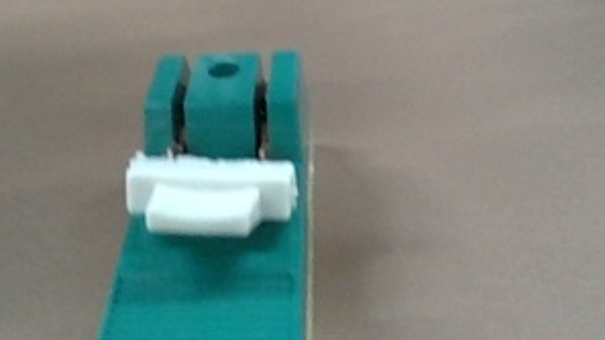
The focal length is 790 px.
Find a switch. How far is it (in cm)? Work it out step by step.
Location: (206, 251)
Edges: (119, 257), (310, 257)
Span in pixels = 310 - 119 = 191 px
Physical span ≈ 4.4 cm
Distance = focal length × physical span / span in pixels = 790 × 4.4 / 191 = 18.2 cm
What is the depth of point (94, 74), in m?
0.322
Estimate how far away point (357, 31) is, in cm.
33.2
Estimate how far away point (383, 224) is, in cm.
22.9
